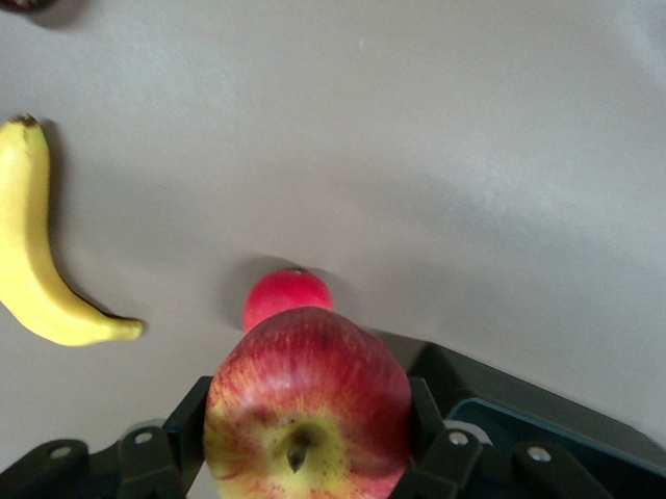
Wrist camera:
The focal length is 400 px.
Tell me the distance from the viewpoint to the point at (541, 102). 13.3in
Which has more distance from the camera: the apple at (307, 394) or the point at (433, 60)? Write 'missing' for anything that's not in the picture. The point at (433, 60)
